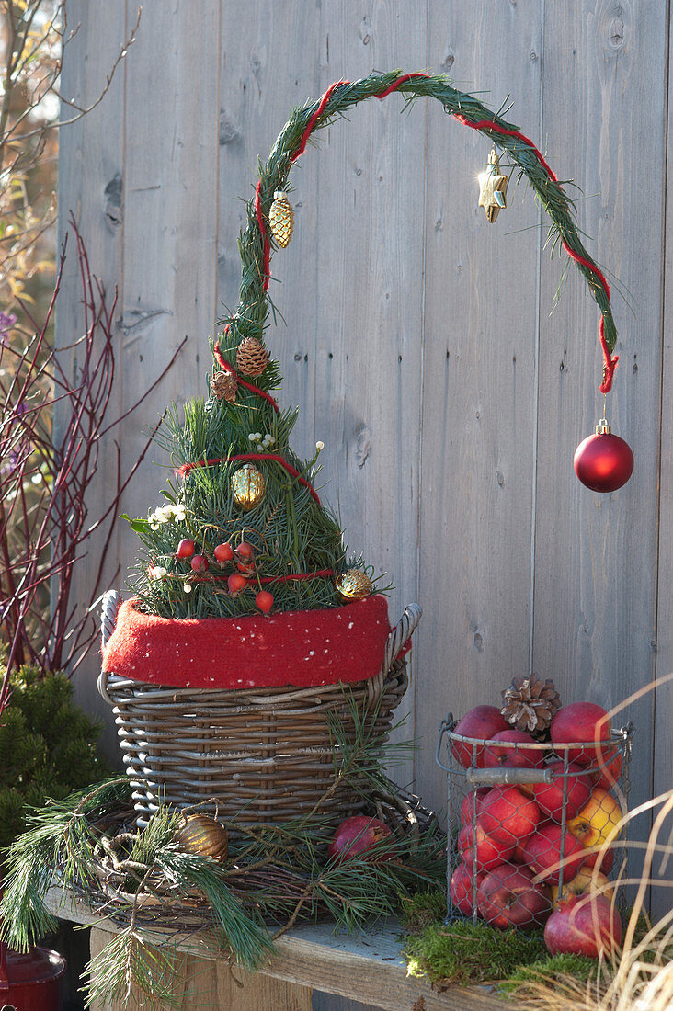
Question: need width of the red apple at (x=583, y=926)
Answer: 0.07 m

Question: What does the gold star ornament at (x=493, y=188) measure lengthwise?
Answer: 0.08 m

Question: Could you work out the distance between the gold star ornament at (x=493, y=188) and the wicker basket at (x=244, y=739)?
Answer: 0.62 m

